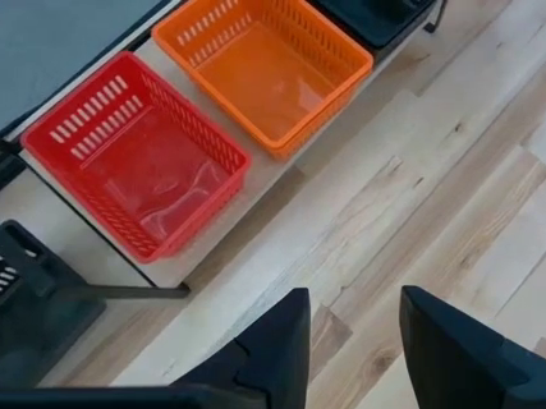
Direction to move the gripper sideways, toward the orange basket located at (274,61): left.
Direction to move the gripper sideways, toward the red basket located at (137,154): left.
The translation of the black basket located at (379,21) that puts it where the orange basket located at (274,61) is, in camera coordinates, is 96 mm left, 23 mm down and 34 mm forward.
